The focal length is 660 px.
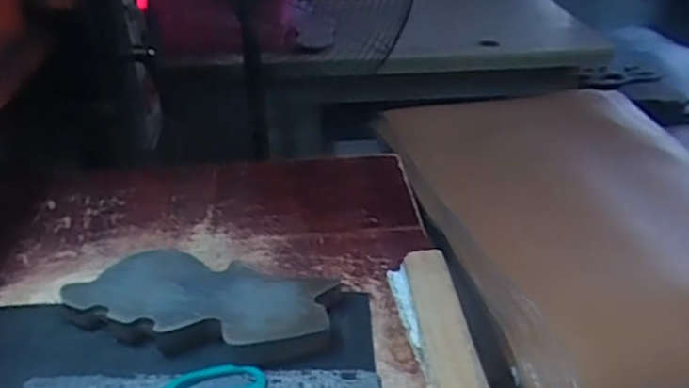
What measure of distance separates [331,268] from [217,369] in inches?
6.36

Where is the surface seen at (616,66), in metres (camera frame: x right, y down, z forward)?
(0.887, -0.417, 2.153)

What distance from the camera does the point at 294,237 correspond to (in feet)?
2.12

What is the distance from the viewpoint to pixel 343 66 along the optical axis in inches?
68.71

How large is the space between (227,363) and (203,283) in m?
0.08

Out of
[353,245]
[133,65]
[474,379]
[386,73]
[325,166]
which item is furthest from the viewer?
[386,73]

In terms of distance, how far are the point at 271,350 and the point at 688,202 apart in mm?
1160

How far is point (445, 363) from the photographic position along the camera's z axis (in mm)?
482

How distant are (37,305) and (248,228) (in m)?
0.20

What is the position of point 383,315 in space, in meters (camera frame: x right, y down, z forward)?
(0.033, 0.101, 0.549)

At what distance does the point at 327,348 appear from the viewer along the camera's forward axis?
1.646 feet

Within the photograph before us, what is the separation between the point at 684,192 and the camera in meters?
1.38

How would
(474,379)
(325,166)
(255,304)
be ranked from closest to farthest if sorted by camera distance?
(474,379), (255,304), (325,166)

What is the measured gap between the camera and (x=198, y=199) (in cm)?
71.4

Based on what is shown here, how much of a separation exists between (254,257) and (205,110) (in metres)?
0.83

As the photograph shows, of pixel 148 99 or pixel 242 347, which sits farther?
pixel 148 99

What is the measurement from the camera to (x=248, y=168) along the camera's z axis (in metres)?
0.77

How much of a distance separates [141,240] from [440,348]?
321mm

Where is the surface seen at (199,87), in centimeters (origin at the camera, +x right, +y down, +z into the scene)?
(-30.5, -22.4, 138.2)

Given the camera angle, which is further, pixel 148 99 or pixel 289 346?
pixel 148 99

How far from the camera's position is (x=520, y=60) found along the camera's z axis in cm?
180.5

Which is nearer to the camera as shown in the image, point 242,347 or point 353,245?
point 242,347

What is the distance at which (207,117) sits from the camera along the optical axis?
4.566ft
